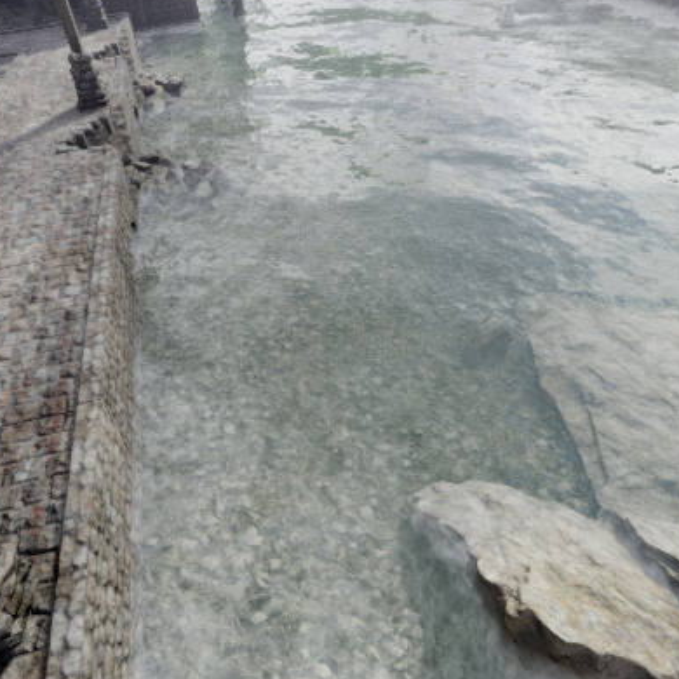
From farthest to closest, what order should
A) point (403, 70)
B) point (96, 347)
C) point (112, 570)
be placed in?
point (403, 70), point (96, 347), point (112, 570)

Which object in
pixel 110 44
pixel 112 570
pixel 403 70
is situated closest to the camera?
pixel 112 570

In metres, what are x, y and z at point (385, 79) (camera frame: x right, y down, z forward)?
(1.70, -9.92, 22.75)

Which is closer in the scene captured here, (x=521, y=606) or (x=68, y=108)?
(x=521, y=606)

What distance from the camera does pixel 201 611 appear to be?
6.45 meters

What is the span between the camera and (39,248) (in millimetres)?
10036

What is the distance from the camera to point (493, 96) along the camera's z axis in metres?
20.7

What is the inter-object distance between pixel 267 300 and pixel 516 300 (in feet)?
16.4

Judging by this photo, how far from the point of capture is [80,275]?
9.24 metres

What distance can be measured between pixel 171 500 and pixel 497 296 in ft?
24.8

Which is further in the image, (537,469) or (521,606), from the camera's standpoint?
(537,469)

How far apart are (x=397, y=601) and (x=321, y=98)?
19.0 meters

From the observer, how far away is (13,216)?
11060mm

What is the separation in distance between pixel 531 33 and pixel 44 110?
66.5 feet

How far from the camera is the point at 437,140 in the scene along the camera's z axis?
18.0m

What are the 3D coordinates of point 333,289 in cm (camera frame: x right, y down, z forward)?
(-16, -99, 1190)

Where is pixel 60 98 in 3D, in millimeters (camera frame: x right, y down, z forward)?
(-8246, -6989, 16675)

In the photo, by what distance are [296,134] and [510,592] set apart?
16.2 meters

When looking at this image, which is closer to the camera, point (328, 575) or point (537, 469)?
point (328, 575)

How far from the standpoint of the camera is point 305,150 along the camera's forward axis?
1764 centimetres

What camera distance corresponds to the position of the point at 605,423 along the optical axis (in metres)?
8.57

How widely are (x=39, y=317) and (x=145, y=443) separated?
251 cm

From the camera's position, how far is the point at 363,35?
27611 millimetres
